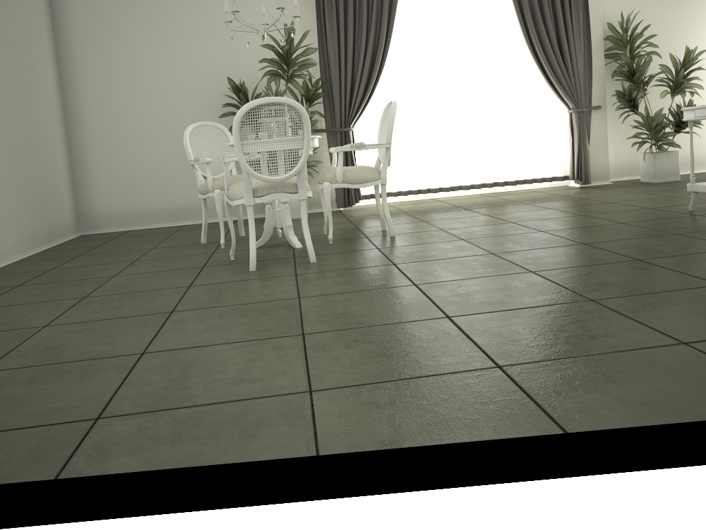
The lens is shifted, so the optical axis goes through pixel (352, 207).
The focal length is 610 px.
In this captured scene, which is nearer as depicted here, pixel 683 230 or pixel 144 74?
pixel 683 230

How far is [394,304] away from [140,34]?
5.40 metres

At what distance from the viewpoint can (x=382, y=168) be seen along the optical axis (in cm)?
473

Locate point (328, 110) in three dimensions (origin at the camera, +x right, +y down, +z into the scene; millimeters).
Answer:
(-281, -1107, 6977)

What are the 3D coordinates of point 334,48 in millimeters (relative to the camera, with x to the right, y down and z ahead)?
(-206, -1787, 6858)

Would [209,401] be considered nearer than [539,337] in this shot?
Yes

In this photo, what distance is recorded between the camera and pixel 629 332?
6.88 ft

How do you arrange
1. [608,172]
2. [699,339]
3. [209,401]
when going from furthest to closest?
1. [608,172]
2. [699,339]
3. [209,401]

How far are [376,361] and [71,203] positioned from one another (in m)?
5.75

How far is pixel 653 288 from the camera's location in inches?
103

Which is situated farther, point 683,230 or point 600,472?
point 683,230

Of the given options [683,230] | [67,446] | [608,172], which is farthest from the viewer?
[608,172]

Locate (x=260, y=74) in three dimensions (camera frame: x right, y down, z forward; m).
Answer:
(-1.07, -1.53, 7.02)

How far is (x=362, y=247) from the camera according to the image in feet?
14.3

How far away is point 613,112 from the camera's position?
7.87 m

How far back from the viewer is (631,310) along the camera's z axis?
2.34 meters

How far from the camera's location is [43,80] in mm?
6284

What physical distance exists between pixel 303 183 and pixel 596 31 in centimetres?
524

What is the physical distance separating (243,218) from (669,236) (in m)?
4.67

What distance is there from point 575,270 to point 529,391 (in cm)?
156

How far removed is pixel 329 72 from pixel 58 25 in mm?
3036

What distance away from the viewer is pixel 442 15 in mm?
7180

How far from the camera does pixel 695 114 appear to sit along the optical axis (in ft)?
15.0
